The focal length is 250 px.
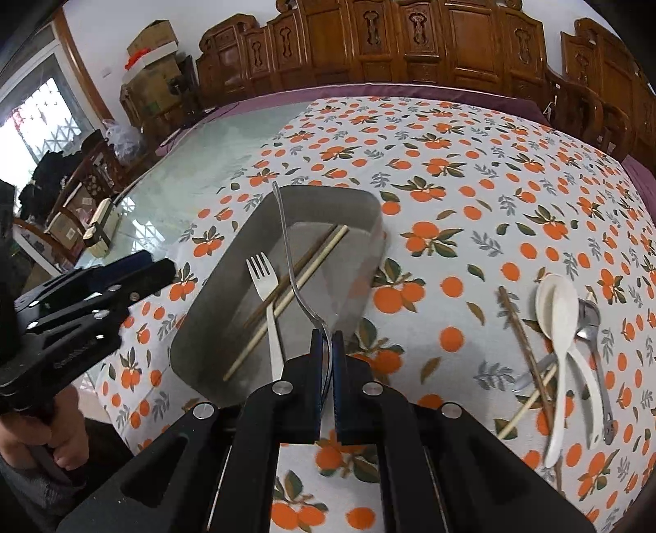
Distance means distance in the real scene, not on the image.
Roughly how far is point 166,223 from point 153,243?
4.7 centimetres

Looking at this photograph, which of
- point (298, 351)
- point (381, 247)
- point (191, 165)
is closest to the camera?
point (298, 351)

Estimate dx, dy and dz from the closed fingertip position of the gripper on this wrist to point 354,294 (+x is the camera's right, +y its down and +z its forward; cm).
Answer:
(2.0, -2.3, 6.2)

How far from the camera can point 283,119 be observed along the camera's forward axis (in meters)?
0.53

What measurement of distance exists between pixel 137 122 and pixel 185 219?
5.511 feet

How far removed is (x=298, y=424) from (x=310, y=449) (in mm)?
125

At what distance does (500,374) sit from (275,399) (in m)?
0.18

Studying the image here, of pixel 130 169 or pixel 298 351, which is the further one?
pixel 130 169

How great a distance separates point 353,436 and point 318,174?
33.9cm

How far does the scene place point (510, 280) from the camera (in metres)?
0.19

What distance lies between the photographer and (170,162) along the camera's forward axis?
0.61 metres

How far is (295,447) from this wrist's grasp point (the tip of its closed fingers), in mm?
104

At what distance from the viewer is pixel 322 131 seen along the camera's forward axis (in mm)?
428

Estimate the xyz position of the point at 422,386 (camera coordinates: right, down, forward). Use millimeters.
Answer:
(73, 83, 168)

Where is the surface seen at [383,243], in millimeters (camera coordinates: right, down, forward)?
(56, -32, 239)

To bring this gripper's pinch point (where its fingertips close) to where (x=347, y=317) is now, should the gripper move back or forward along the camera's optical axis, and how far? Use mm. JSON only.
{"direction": "forward", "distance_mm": 59}

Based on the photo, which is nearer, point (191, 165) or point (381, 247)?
point (381, 247)

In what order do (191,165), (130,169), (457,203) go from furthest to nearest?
(130,169)
(191,165)
(457,203)

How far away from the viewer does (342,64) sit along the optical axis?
3.033 feet

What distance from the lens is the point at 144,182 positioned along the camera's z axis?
23.28 inches

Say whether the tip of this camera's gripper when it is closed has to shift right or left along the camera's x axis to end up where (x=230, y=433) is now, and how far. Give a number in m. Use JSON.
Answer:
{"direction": "left", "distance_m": 0.031}

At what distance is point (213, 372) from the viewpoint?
209mm

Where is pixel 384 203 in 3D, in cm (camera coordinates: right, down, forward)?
(6.7, -8.4, 27.9)

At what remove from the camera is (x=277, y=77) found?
3.624 feet

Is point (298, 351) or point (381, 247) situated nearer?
point (298, 351)

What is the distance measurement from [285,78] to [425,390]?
1.55 metres

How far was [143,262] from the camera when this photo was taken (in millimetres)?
157
